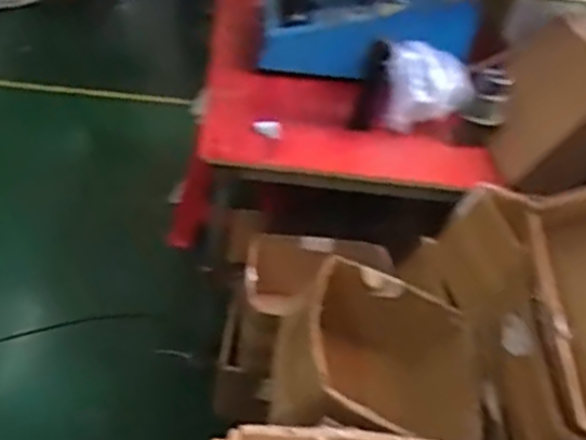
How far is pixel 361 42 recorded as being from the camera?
6.579ft

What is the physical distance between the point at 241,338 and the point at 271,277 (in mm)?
193

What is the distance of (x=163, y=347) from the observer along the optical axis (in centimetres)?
201.0

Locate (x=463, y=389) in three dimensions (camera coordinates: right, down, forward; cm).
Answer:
(32.4, 33.2, 142.3)

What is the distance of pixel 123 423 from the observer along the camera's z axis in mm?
1816

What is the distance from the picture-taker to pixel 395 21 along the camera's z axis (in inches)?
77.66

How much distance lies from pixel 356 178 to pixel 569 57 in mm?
498

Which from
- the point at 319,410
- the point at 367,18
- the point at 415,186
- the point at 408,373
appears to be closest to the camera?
the point at 319,410

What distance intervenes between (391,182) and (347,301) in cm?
38.8

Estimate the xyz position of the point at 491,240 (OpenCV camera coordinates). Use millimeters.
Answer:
(374, 47, 1470)

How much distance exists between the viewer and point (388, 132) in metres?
1.811

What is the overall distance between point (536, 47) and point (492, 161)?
281 mm

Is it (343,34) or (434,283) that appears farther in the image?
(343,34)

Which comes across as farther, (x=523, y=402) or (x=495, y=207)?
(x=495, y=207)

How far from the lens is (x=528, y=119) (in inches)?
68.99

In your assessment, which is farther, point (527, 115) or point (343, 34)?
point (343, 34)

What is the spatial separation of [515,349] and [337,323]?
0.345m

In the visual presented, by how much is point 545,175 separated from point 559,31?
342mm

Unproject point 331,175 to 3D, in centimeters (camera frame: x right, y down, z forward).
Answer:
(8.0, -9.4, 169.0)

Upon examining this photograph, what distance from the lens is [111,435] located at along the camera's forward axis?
1786 mm

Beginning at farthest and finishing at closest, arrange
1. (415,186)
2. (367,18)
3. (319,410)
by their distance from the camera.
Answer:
(367,18) → (415,186) → (319,410)

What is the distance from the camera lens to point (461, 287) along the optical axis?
1.512 metres

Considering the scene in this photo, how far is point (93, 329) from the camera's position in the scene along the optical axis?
2029 mm
